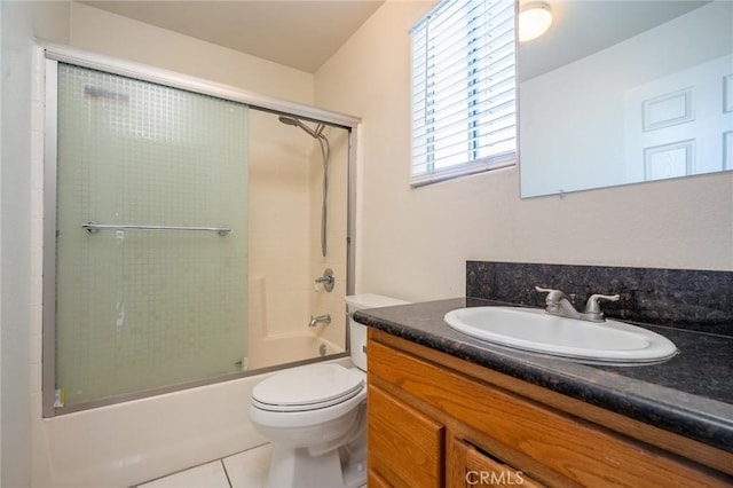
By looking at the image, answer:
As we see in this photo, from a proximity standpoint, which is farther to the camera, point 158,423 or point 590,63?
point 158,423

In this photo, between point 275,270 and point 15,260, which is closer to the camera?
point 15,260

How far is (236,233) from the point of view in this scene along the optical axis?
176 centimetres

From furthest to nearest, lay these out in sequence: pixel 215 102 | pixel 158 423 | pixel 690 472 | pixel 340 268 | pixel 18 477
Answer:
pixel 340 268 → pixel 215 102 → pixel 158 423 → pixel 18 477 → pixel 690 472

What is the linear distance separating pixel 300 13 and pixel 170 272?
1638 millimetres

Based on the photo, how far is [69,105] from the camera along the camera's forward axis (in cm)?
133

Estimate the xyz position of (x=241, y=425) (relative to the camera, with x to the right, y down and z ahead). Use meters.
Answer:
(-0.61, 0.89, 1.58)

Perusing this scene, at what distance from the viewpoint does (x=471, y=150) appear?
130cm

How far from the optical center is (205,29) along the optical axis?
206cm

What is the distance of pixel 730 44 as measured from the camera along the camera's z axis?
0.72 meters

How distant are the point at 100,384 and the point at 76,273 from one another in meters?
0.48

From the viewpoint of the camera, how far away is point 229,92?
1654 mm

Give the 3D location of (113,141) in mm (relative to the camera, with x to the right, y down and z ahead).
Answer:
(-1136, -461, 1448)

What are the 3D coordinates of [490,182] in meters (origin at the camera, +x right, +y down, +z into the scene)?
(0.47, -0.23, 1.21)

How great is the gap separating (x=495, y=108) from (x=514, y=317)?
776 mm

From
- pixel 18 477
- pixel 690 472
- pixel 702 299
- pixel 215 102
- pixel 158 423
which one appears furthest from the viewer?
pixel 215 102

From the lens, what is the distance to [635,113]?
0.85 m

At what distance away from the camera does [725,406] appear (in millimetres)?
379

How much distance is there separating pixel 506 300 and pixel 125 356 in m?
1.64

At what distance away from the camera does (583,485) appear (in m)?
0.46

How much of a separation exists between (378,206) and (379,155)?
0.29 meters

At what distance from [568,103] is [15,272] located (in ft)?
5.99

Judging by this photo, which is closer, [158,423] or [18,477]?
[18,477]
